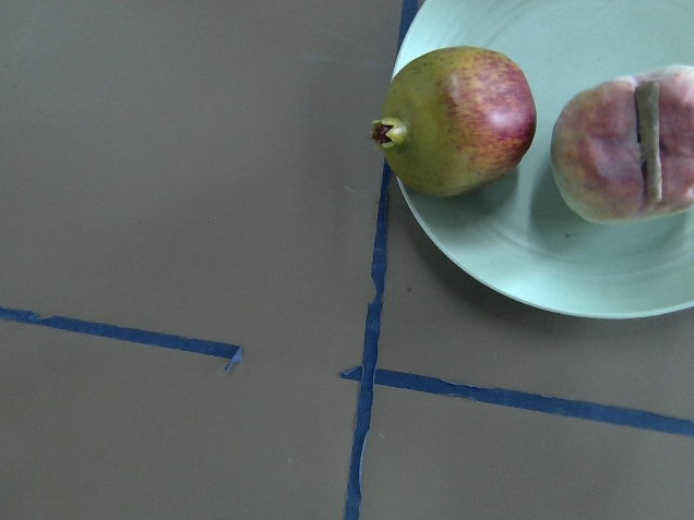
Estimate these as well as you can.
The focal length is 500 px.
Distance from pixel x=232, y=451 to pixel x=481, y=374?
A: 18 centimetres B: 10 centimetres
A
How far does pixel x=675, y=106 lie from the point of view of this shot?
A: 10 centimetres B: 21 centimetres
B
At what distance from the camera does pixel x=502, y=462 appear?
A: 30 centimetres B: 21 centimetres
A
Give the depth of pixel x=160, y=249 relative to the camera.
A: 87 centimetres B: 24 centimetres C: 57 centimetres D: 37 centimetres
D
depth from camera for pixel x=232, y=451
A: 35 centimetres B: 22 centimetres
A
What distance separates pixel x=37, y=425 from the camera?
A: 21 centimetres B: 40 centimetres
B
